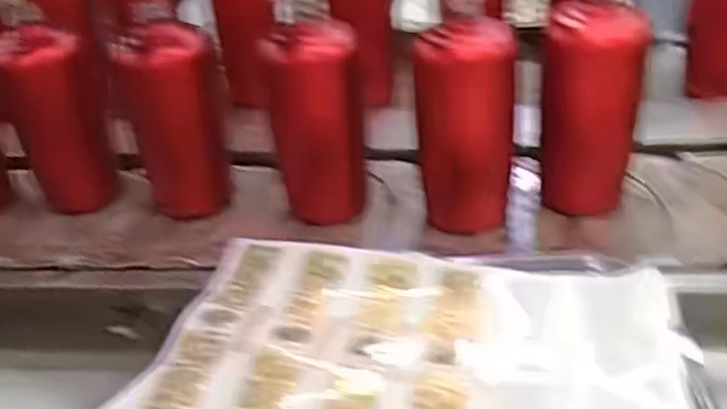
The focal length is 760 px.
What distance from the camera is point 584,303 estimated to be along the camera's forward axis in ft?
1.560

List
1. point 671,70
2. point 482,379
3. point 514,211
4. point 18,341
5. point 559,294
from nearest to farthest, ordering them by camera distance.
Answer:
point 482,379
point 559,294
point 18,341
point 514,211
point 671,70

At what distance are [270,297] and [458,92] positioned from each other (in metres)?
0.208

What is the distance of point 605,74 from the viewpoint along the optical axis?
0.584 meters

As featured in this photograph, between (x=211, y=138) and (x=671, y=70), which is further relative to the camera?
(x=671, y=70)

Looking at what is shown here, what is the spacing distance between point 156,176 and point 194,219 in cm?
5.3

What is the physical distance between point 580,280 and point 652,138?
0.790 ft

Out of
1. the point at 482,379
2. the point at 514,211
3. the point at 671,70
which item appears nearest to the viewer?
the point at 482,379

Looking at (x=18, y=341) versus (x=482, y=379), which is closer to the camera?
(x=482, y=379)

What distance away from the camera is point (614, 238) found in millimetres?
611

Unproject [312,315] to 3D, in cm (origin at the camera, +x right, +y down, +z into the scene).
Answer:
(-3.3, 7.2, 48.9)

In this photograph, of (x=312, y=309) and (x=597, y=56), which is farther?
(x=597, y=56)

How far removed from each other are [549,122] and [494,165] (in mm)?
62

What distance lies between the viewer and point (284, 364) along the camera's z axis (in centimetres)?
45.0

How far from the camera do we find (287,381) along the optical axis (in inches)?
17.24

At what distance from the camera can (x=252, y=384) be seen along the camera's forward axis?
0.434 m

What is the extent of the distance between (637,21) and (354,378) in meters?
0.346

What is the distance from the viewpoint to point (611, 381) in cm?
41.4

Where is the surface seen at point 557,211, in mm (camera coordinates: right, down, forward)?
(168, 6, 653)

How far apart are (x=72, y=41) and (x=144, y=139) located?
12.3 cm

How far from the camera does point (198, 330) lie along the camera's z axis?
46.9 cm

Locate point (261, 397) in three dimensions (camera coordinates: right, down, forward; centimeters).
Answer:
(-5.8, 10.9, 42.5)

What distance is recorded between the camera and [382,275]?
521 millimetres
